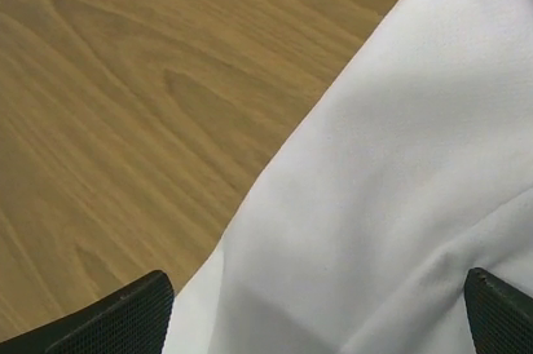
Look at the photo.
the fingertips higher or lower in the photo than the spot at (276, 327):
higher
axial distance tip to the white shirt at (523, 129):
0.026 m
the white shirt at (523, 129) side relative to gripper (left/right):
right
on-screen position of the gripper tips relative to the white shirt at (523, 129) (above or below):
below
